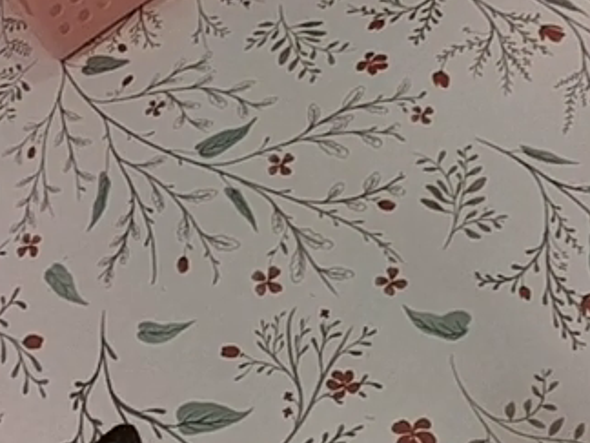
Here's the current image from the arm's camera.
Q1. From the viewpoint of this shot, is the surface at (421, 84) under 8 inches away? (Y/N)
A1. N

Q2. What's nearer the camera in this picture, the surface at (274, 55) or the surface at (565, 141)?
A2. the surface at (565, 141)

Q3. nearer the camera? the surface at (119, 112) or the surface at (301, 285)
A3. the surface at (301, 285)

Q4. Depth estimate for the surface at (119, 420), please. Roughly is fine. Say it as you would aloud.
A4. ten inches

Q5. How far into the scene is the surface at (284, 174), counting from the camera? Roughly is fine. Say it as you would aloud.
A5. twelve inches

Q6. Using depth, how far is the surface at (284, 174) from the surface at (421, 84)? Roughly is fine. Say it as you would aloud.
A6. three inches

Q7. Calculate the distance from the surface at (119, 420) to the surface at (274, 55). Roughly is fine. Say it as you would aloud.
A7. eight inches

